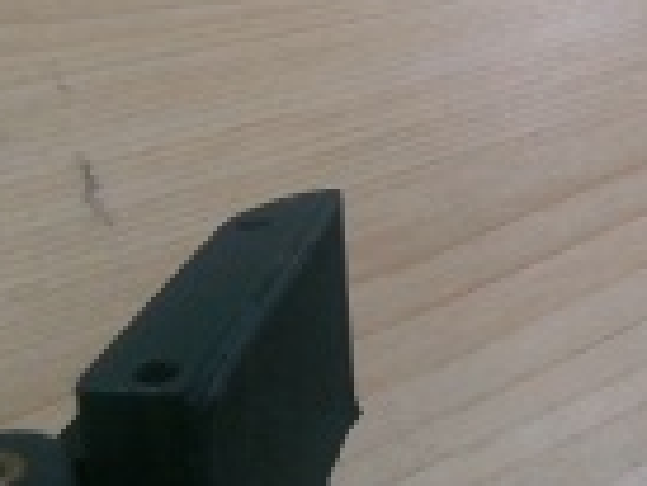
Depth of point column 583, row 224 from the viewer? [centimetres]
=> roughly 19.3 cm
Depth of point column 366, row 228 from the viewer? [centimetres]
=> roughly 19.7 cm
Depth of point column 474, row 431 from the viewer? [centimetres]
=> roughly 17.0 cm
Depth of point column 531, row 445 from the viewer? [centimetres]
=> roughly 16.7 cm
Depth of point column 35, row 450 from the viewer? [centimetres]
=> roughly 7.6 cm
